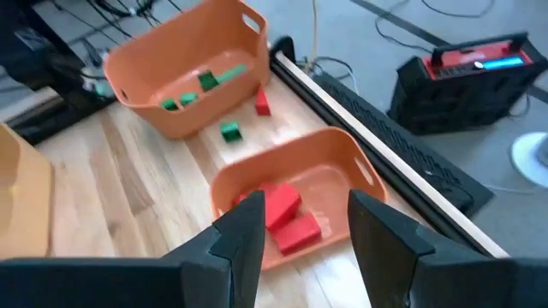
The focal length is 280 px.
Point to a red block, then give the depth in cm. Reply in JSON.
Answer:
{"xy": [262, 103], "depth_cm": 49.9}

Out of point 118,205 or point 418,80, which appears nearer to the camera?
point 118,205

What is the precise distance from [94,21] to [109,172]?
208.0 centimetres

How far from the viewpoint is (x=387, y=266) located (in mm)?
76

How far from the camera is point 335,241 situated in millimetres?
383

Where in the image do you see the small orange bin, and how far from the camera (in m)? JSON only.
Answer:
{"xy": [360, 171], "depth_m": 0.379}

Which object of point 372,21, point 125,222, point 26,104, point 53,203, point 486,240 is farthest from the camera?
point 372,21

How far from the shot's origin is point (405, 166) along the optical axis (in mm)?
420

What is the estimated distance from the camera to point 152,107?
16.59 inches

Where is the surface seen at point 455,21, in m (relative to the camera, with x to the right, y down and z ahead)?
(1.185, -0.892, 1.822)

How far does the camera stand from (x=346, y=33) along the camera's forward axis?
6.318 feet

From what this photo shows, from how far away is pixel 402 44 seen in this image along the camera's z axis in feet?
5.856

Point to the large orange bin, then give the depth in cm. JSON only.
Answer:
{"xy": [154, 59], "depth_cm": 54.9}

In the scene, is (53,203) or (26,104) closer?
(53,203)

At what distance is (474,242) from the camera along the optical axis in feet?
1.110

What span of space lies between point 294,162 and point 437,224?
208mm

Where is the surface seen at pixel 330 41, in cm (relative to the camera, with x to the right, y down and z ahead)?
(36.3, -79.1, 191.0)

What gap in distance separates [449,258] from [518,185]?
1.529 meters

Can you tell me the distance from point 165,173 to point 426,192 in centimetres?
42.0

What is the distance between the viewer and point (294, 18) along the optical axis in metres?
2.089

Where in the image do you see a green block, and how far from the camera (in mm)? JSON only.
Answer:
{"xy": [229, 131], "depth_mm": 487}
